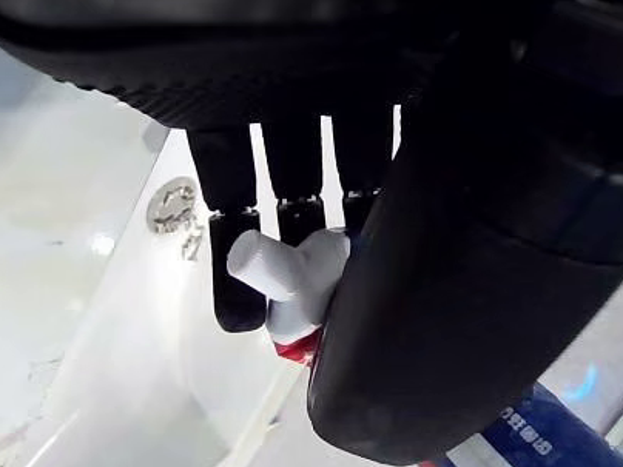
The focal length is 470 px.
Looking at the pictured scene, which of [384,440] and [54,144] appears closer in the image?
[384,440]

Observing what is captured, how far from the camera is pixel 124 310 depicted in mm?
472

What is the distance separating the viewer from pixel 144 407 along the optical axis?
0.48 metres

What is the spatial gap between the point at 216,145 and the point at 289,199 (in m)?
0.03

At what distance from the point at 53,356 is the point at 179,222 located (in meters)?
0.28

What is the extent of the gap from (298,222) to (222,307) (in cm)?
3.3

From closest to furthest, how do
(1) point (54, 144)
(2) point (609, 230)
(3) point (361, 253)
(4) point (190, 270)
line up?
(2) point (609, 230)
(3) point (361, 253)
(1) point (54, 144)
(4) point (190, 270)

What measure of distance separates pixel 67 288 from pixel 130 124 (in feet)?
0.24

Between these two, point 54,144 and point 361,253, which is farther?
point 54,144

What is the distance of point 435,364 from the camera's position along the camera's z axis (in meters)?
0.07

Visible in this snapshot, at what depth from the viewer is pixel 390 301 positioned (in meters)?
0.06

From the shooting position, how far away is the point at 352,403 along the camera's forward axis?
0.259ft

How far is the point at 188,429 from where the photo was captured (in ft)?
1.64

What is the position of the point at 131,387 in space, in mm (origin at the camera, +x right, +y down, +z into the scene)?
(-180, 156, 478)

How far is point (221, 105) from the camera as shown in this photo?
0.293ft

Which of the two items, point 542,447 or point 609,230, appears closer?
point 609,230

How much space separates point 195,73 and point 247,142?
5.7cm

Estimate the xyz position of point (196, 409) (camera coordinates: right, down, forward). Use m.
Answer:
(-0.124, 0.192, 0.510)

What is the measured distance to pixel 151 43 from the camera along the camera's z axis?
61 millimetres

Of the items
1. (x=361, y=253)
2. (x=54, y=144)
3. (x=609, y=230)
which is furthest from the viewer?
(x=54, y=144)

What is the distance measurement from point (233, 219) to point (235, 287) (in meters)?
0.02

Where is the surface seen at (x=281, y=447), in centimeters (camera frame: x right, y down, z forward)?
(-3.8, 27.9, 60.1)

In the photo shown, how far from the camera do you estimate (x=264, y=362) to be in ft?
1.66
